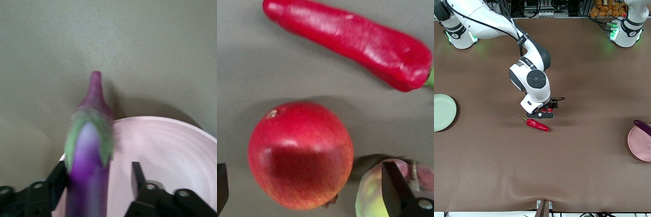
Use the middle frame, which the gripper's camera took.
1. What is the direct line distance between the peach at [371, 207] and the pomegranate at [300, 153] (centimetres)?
7.0 centimeters
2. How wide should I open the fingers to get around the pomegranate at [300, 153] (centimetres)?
7.3 centimeters
